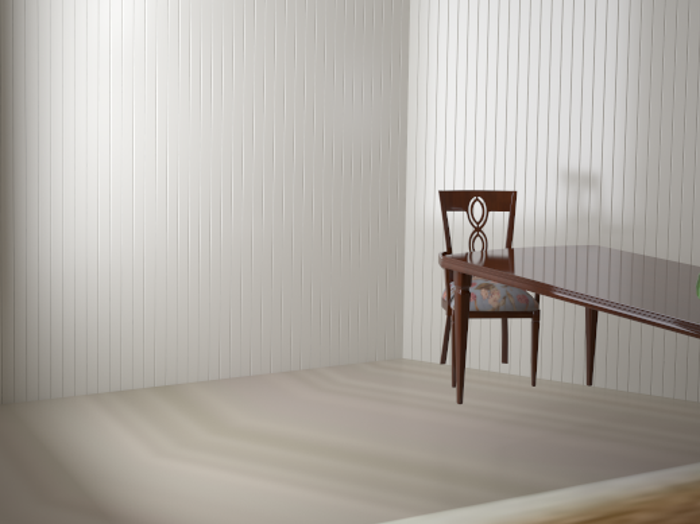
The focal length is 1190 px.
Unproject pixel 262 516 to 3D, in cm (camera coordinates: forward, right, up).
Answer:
(394, -28, -82)

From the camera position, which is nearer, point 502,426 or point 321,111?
point 502,426

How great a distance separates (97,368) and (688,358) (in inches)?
103

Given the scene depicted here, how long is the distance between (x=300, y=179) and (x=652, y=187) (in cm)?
163

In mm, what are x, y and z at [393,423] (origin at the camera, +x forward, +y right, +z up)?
(4976, 177, -661)

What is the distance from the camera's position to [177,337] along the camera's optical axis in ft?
18.0

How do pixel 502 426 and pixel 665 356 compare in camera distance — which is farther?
pixel 665 356

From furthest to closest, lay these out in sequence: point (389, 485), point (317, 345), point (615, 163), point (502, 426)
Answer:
point (317, 345) → point (615, 163) → point (502, 426) → point (389, 485)

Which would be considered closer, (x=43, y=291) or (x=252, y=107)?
(x=43, y=291)

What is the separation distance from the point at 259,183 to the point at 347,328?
871 mm

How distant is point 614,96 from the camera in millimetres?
5371

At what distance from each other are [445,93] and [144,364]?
1923mm

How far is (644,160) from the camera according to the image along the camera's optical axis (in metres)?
5.35

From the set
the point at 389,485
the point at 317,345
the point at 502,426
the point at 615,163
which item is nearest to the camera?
the point at 389,485

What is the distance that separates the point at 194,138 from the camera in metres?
5.38

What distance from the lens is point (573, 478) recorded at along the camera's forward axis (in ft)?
14.3

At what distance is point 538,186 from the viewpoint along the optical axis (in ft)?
18.4

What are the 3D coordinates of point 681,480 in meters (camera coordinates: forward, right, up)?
(4.36, 1.19, -0.78)

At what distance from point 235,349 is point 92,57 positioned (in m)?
1.51

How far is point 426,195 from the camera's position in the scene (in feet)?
19.4

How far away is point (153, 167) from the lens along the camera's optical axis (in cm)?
531

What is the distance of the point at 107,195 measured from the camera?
5224 mm

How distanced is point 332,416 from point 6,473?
4.51 ft
